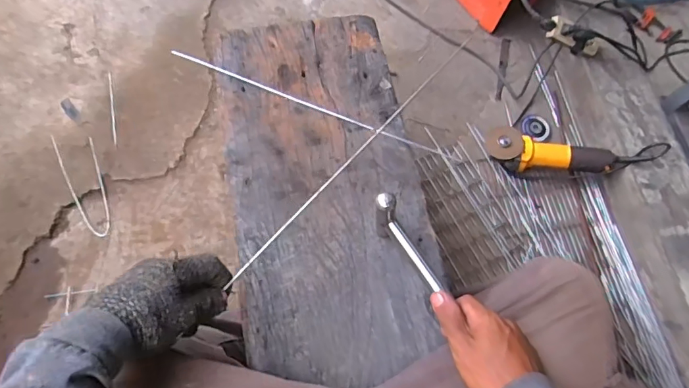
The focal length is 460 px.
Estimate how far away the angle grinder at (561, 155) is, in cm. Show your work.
Edge pixels: (485, 140), (611, 169)
Actual span ≈ 29.2 cm
Span in pixels = √((611 - 485)² + (169 - 140)²) = 129 px
Depth = focal length × actual span / span in pixels = 460 × 29.2 / 129 = 104.1 cm
